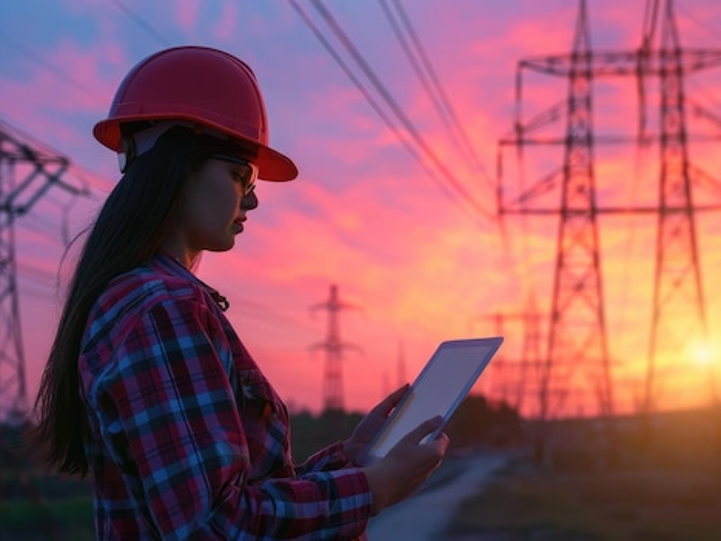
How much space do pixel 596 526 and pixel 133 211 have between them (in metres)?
26.3

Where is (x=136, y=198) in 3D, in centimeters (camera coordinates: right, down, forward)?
(-34, -11, 202)

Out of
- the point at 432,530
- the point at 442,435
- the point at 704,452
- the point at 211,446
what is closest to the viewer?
the point at 211,446

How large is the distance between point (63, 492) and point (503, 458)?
44.9 meters

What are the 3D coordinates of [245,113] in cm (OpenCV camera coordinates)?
(-19, -26, 218)

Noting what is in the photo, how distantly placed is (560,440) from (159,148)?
5967 cm

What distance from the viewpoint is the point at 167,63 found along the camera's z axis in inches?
87.1

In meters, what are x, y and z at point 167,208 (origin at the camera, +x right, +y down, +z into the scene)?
(-0.30, -0.09, 2.01)

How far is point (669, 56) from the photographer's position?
113 ft

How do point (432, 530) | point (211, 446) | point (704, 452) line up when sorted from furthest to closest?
point (704, 452) > point (432, 530) > point (211, 446)

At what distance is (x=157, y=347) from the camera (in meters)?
1.75

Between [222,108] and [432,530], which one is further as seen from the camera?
[432,530]

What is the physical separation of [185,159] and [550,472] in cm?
5226

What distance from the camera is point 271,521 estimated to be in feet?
5.76

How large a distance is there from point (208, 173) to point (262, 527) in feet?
1.99

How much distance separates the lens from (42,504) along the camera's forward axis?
1129 inches

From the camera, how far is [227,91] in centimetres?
217

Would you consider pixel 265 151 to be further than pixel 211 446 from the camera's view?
Yes

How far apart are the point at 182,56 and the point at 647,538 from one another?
23.2m

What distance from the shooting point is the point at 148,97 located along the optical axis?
2.15m

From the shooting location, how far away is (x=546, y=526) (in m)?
27.3

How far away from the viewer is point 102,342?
1838 mm
